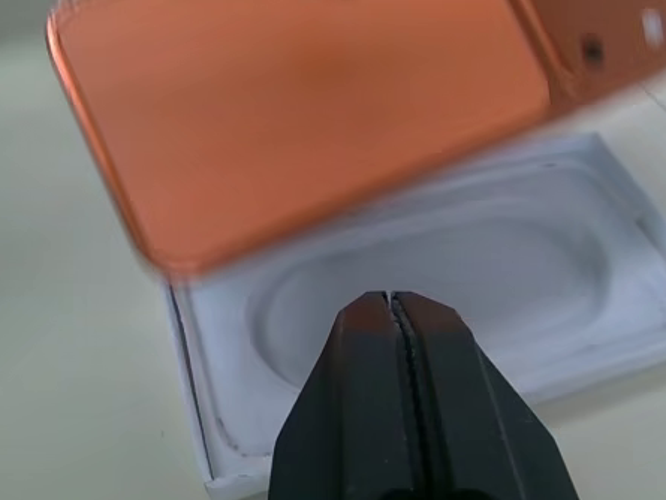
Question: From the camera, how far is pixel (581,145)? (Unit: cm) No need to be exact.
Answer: Approximately 26 cm.

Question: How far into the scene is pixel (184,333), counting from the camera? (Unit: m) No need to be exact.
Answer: About 0.19 m.

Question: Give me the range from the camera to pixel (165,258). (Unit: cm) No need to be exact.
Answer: Roughly 14 cm from the viewpoint.

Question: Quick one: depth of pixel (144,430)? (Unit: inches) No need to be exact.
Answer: Pixel (144,430) sits about 7 in away.

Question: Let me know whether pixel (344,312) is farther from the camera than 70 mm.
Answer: yes

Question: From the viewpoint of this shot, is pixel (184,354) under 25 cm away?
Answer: yes

